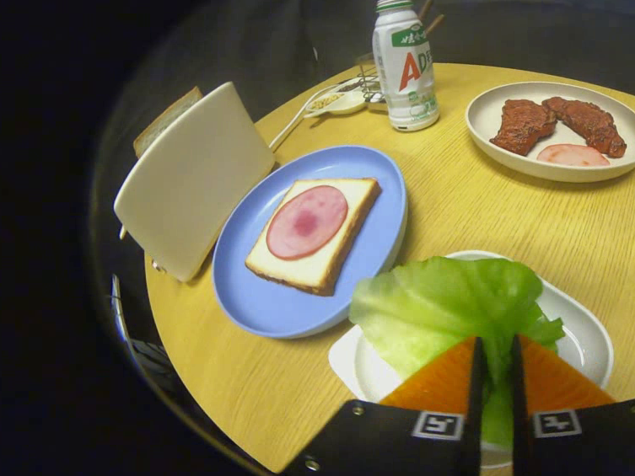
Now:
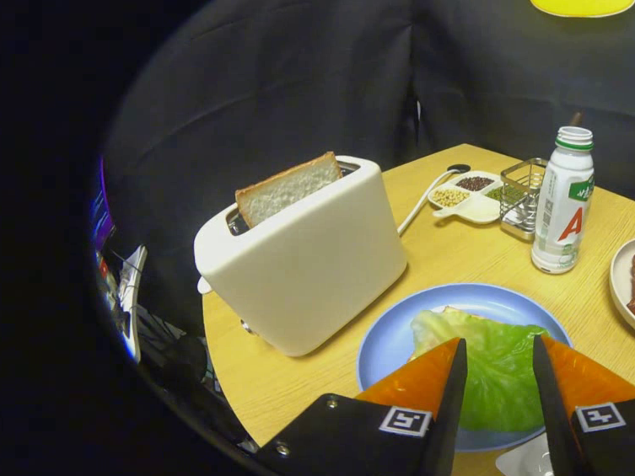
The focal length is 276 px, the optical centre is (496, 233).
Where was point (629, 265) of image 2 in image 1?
[498, 109]
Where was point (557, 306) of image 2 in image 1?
[411, 157]
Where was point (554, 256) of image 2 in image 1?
[403, 109]
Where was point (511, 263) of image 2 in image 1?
[372, 132]
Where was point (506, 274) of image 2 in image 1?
[365, 144]
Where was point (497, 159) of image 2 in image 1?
hidden
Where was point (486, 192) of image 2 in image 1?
[361, 89]
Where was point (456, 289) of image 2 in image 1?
[303, 160]
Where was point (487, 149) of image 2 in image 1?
hidden
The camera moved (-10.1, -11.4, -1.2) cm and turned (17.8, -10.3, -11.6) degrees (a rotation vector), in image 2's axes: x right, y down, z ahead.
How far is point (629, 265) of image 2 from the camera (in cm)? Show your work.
In image 1: (498, 109)
Lens distortion: too large to triangulate
Depth ≈ 36.6 cm
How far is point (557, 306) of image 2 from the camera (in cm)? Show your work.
In image 1: (411, 157)
Lens distortion: too large to triangulate
Depth ≈ 32.0 cm
